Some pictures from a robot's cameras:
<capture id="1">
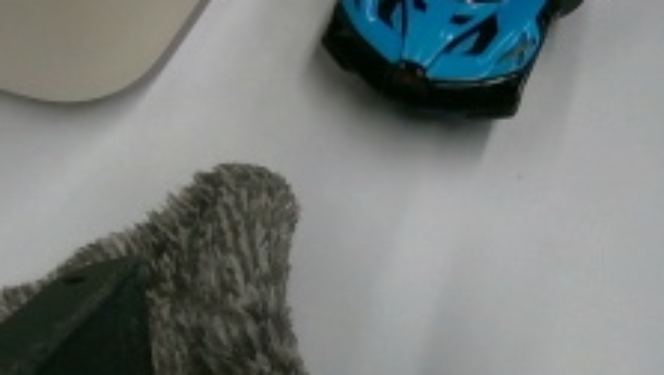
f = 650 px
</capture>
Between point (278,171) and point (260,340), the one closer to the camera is point (260,340).
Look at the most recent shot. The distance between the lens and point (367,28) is 21.4 cm.
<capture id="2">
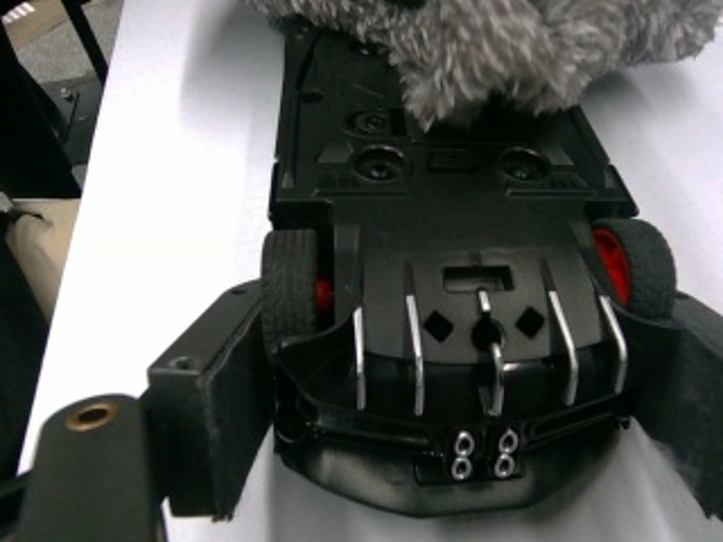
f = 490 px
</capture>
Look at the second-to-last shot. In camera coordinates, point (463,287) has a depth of 19.4 cm.
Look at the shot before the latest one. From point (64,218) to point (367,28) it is 11.2 cm.
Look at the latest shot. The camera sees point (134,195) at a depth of 14.9 cm.
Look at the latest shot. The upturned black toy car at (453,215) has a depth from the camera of 7.8 cm.
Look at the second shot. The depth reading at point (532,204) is 7.9 cm.
